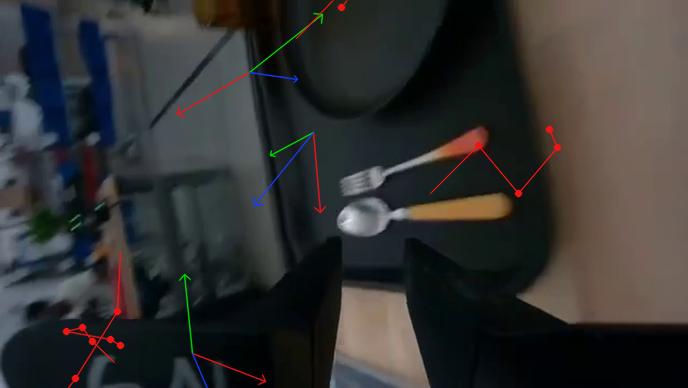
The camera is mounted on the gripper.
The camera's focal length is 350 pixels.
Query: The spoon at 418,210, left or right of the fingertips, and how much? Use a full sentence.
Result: The side-to-side move that centers the gripper on the spoon at 418,210 is 59 mm right.
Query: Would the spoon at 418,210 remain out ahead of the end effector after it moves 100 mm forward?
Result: Yes
